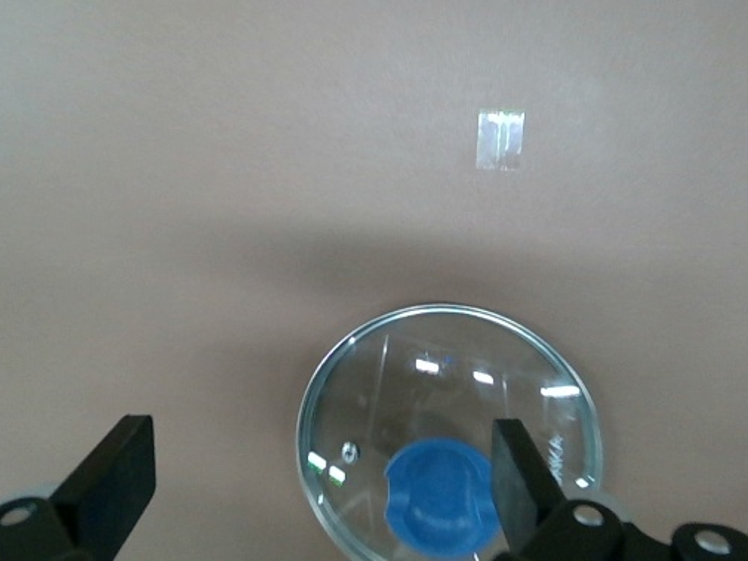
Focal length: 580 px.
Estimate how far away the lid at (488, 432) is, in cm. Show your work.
Actual size ≈ 17.0 cm
Endpoints: (298, 432), (599, 432)
Apparent size = 599 - 298 = 301 px
Depth = focal length · actual size / apparent size = 580 · 17.0 / 301 = 32.8 cm
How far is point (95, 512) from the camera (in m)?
0.118
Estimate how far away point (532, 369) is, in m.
0.318
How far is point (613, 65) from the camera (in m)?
0.303
